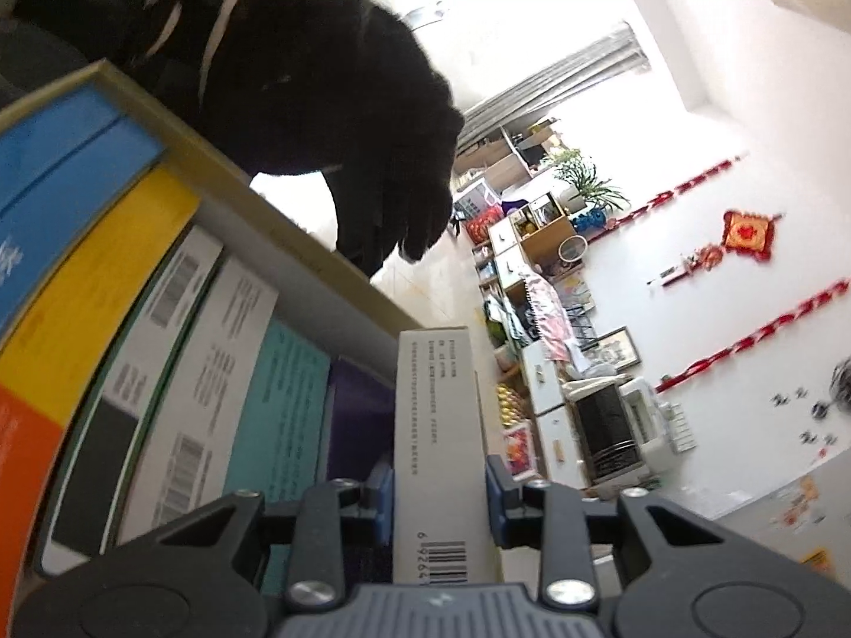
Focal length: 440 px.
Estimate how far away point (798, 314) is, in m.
1.76
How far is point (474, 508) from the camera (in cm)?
12.5
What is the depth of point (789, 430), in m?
1.57
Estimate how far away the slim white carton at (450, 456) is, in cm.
13.4
